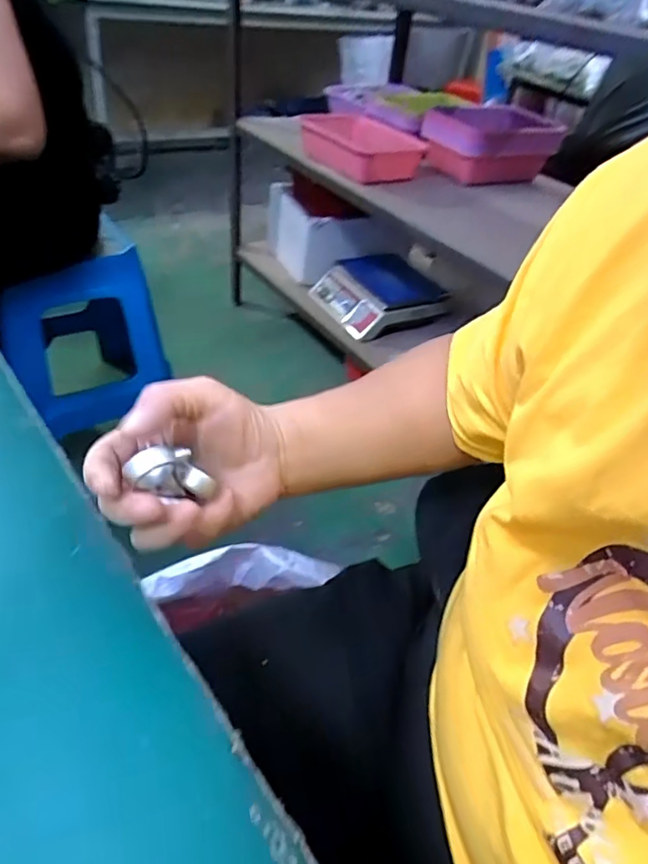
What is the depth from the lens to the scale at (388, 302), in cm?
160.8
